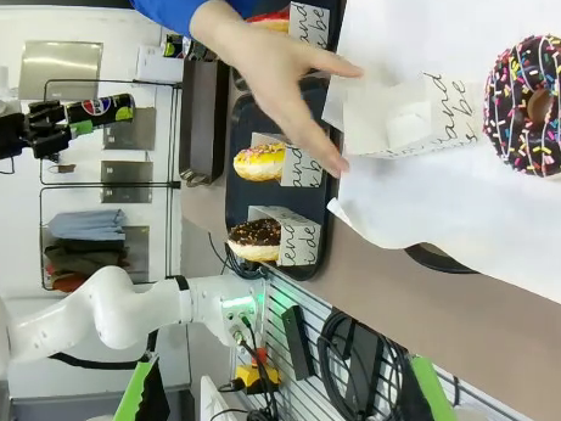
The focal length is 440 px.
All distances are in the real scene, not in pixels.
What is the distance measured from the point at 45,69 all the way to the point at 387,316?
4.215 meters

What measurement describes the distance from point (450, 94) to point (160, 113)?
4037 mm

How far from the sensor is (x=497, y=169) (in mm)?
305

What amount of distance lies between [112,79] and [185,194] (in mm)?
3306

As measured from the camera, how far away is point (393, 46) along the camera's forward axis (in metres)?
0.392

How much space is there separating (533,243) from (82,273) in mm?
4175

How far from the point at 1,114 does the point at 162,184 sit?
3.613 m

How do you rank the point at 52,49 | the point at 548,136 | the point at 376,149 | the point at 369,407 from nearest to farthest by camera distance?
the point at 548,136 < the point at 376,149 < the point at 369,407 < the point at 52,49

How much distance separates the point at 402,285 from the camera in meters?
0.413

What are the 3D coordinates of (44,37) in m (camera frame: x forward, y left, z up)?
(3.586, 2.237, 1.706)

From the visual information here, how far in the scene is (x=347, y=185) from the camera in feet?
1.445

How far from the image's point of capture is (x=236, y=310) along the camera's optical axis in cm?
103.8

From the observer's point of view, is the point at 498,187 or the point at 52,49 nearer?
the point at 498,187

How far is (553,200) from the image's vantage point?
0.846 feet

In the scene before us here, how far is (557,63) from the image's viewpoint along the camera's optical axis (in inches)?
8.50

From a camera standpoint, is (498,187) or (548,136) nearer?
(548,136)

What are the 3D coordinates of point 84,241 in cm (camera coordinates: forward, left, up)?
(385.1, 183.7, -27.0)

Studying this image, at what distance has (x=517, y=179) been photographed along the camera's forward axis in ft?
0.941

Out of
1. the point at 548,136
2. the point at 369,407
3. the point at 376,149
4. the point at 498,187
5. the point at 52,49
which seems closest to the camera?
the point at 548,136

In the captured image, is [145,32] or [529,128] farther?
[145,32]

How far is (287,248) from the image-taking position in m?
0.532

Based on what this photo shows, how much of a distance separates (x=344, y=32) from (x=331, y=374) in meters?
0.588

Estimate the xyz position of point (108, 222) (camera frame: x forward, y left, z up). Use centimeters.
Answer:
(392.4, 160.8, -9.2)
